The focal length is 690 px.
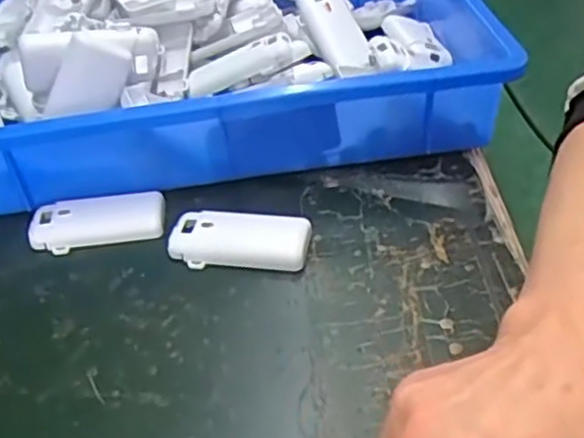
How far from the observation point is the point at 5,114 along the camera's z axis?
0.544 m

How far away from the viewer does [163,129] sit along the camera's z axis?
0.469 m

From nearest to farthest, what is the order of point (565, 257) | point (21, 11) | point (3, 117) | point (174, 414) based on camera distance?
1. point (565, 257)
2. point (174, 414)
3. point (3, 117)
4. point (21, 11)

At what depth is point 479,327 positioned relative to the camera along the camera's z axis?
40.1 cm

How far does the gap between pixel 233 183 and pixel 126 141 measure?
3.39 inches

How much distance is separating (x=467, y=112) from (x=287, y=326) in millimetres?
211

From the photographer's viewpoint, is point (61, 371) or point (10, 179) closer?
point (61, 371)

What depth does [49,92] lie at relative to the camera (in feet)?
1.662

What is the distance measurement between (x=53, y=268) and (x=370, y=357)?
0.230 m

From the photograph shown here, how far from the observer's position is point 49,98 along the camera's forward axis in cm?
51.0

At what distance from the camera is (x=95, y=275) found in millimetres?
463

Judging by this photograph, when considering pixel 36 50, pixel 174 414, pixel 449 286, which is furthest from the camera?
pixel 36 50

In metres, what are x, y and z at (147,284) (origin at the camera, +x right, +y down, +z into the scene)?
(-0.095, 0.043, 0.452)

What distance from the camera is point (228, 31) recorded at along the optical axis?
0.617 m

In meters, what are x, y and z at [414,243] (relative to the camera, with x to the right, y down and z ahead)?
(0.082, 0.017, 0.460)

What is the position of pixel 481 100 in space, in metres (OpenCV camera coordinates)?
(0.136, -0.085, 0.493)

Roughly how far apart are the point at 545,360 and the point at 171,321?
0.816 ft

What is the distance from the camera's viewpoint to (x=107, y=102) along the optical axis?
517 mm

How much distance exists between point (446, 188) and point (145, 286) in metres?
0.222

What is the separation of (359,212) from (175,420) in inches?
7.82

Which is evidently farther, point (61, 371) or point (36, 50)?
point (36, 50)

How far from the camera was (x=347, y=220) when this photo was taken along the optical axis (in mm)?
484

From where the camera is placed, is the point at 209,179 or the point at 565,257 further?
the point at 209,179
